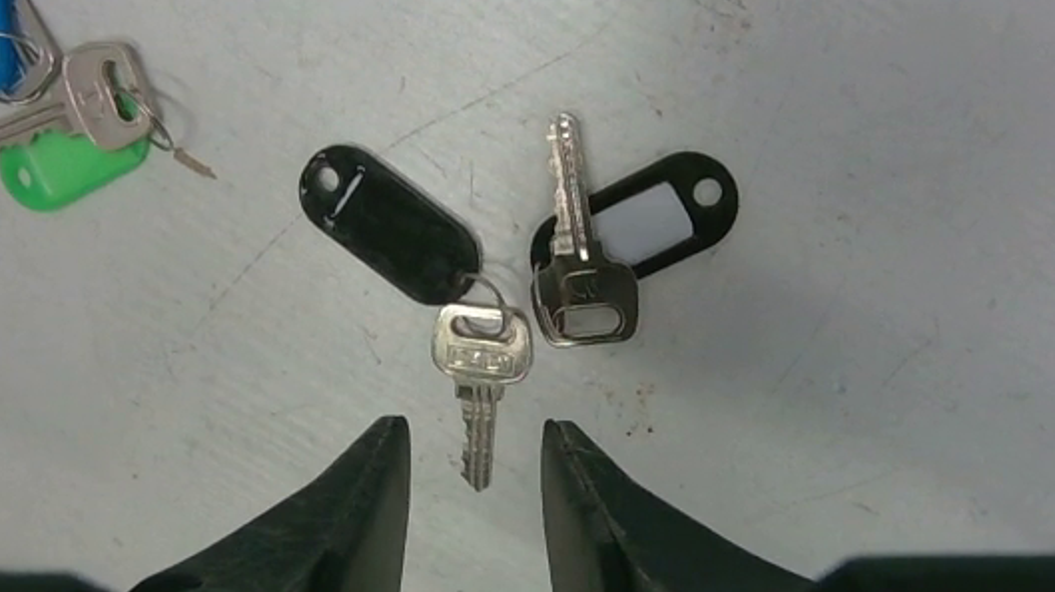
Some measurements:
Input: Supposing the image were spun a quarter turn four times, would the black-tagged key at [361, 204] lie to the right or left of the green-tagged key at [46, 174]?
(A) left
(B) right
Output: B
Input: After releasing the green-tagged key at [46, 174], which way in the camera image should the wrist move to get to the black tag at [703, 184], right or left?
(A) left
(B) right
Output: B
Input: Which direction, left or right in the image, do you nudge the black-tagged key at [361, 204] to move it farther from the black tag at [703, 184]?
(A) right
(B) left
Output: B
